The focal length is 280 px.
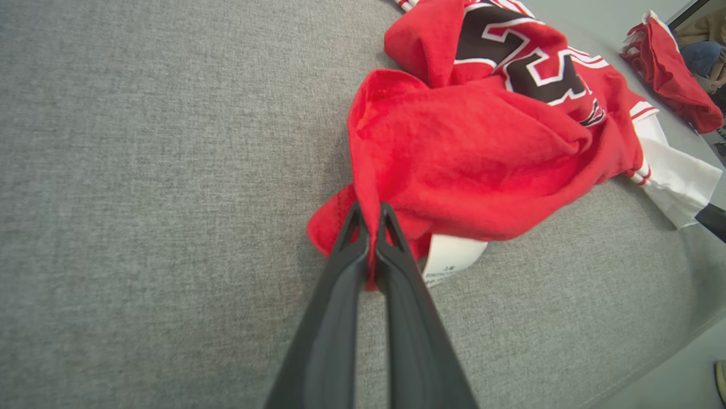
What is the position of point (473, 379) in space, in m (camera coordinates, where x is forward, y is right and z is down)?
(0.124, 0.051, 0.084)

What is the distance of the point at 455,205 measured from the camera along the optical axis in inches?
4.33

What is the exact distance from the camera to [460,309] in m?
0.131

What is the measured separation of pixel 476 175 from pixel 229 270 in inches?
4.24

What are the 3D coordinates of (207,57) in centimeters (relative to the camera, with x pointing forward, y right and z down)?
(13.4, -7.7, -6.9)

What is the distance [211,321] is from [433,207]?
9.1 centimetres

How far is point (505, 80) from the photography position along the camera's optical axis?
0.154m

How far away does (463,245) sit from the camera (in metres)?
0.118

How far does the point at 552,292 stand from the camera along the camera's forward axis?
6.08 inches

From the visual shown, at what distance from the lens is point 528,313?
144 millimetres

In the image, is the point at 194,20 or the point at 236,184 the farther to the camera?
the point at 194,20

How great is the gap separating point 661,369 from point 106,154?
13.68 inches

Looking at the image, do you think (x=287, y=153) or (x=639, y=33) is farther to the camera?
(x=639, y=33)

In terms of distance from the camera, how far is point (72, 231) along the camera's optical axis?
90mm

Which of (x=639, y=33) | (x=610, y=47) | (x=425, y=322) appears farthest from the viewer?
(x=610, y=47)

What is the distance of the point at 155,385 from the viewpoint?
8.5 cm

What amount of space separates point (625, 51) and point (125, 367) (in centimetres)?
65.4

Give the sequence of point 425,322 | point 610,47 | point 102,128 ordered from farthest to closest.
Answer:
point 610,47 → point 102,128 → point 425,322

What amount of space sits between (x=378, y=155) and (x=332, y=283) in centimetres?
6.6

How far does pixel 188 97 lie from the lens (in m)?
0.122

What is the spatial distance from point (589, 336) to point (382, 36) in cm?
23.0

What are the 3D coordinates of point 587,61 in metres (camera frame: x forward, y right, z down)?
(0.288, 0.243, -0.146)
